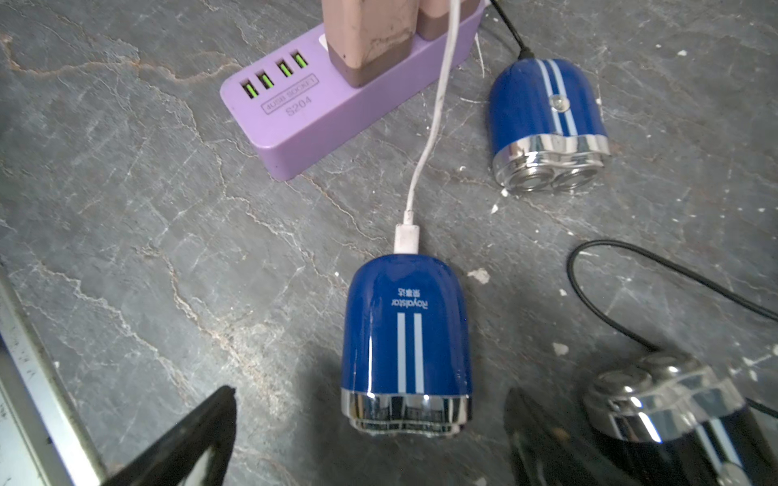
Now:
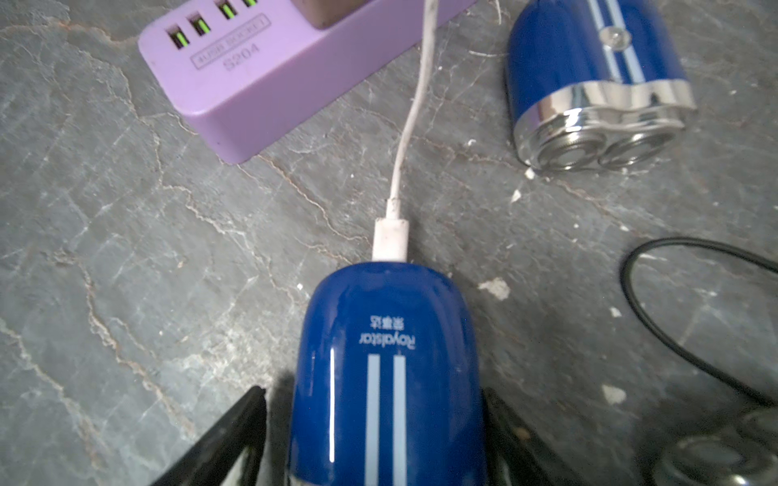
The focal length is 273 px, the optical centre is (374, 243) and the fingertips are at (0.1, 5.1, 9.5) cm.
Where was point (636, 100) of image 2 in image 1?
[571, 147]
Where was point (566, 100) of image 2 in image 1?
[527, 145]
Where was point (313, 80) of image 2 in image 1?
[346, 121]
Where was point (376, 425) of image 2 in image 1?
[404, 355]
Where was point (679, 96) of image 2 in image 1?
[600, 146]
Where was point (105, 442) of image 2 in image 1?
[194, 388]
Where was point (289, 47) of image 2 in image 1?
[334, 100]
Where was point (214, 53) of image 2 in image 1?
[278, 102]
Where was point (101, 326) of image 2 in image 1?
[184, 303]
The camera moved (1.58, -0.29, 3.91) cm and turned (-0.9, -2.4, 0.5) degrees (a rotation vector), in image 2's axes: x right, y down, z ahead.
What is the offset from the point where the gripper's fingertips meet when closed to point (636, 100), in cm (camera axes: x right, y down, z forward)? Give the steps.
Match in image 1: (571, 147)
Lens distortion: small
Without the rotation = (571, 147) rotated by (0.9, 2.4, -0.5) degrees = (589, 137)
Disparity in x = 589 - 636 = -47 px
Pixels from centre = 589 - 374 = 215 px
Depth = (focal length · move right - pixels from centre · move ahead) / disparity = (273 · 1.58 - 215 · 3.91) / (-47) = (431.34 - 840.65) / (-47) = -409.31 / (-47) = 8.7 cm
Right of the camera ≈ 8.4 cm
Down from the camera ≈ -4.3 cm
From the fingertips = (right, down, depth) - fingertips = (8.4, -4.3, 8.7) - (0.1, 5.1, 9.5) = (8.3, -9.4, -0.8) cm
Would closing now pinch that exact spot? no
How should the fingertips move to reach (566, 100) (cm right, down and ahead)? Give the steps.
Match in image 1: (527, 145)
Lens distortion: small
Without the rotation = (527, 145) rotated by (0.9, 2.4, -0.5) degrees = (542, 136)
Disparity in y = 136 - 100 = 36 px
Pixels from centre = 136 - 243 = -107 px
Depth = (focal length · move down - pixels from centre · move ahead) / disparity = (273 · (-0.29) - (-107) · 3.91) / 36 = (-79.17 - (-418.37)) / 36 = 339.2 / 36 = 9.4 cm
Right of the camera ≈ 6.7 cm
Down from the camera ≈ -4.6 cm
From the fingertips = (right, down, depth) - fingertips = (6.7, -4.6, 9.4) - (0.1, 5.1, 9.5) = (6.6, -9.7, -0.1) cm
Would closing now pinch that exact spot? no
